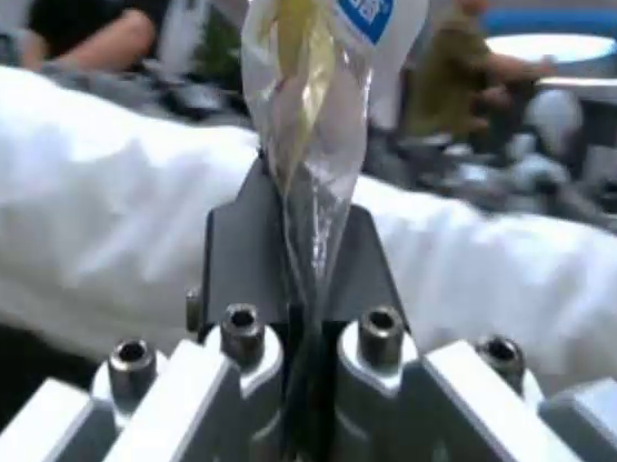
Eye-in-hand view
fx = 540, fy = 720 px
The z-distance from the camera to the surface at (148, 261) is 54.1 cm.
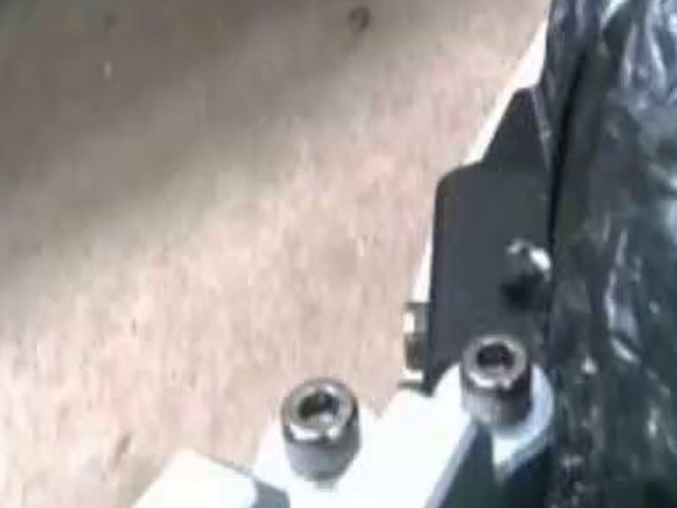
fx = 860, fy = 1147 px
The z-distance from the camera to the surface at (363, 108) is 50.5 cm.
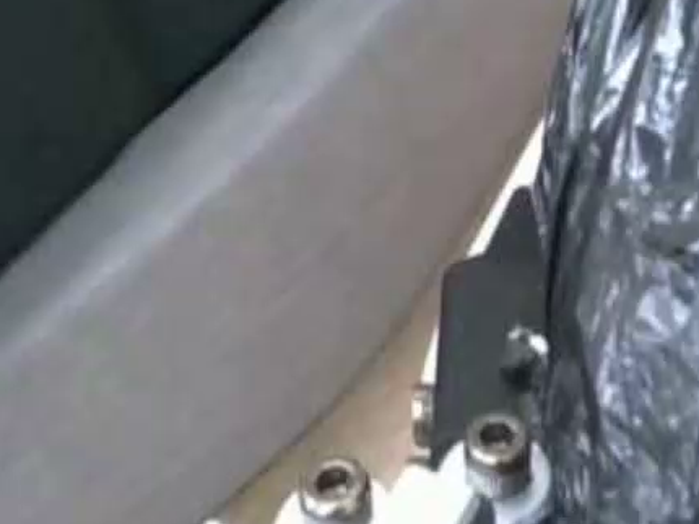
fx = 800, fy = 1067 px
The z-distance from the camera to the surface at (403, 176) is 46.1 cm.
